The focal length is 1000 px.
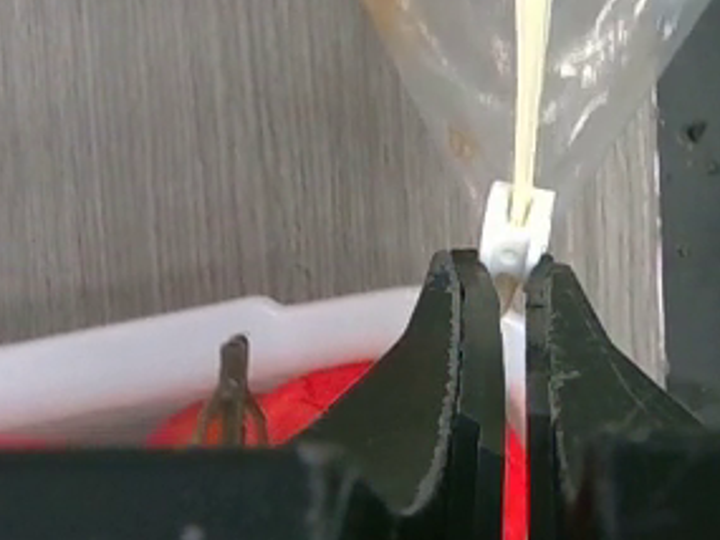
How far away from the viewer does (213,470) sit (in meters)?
0.04

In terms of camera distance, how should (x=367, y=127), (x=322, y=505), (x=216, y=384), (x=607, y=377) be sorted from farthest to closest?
(x=367, y=127)
(x=216, y=384)
(x=607, y=377)
(x=322, y=505)

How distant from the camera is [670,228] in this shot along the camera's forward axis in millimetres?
328

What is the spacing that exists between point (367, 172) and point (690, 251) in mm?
114

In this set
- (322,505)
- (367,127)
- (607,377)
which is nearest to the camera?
(322,505)

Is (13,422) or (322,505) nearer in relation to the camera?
(322,505)

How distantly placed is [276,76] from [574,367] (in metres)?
0.23

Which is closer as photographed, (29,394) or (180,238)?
(29,394)

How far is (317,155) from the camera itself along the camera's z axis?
317 millimetres

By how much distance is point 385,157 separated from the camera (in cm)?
31.6

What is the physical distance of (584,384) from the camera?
9.4 centimetres

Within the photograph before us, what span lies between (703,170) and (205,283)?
0.549 feet

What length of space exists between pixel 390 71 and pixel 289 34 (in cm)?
3.3

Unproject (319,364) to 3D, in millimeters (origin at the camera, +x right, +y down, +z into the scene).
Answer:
(-8, 20, 219)

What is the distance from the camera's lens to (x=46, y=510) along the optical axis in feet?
0.12

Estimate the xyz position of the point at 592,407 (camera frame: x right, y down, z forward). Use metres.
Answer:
(0.021, 0.012, 0.089)

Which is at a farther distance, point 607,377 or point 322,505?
point 607,377

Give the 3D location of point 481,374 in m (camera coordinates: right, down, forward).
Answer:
(0.012, 0.010, 0.101)

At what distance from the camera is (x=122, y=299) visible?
32.7 cm

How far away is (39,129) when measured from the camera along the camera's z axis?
1.054 feet

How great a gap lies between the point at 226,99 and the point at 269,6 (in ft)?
0.10

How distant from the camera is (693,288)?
330mm

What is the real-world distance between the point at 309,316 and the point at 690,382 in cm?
17.2
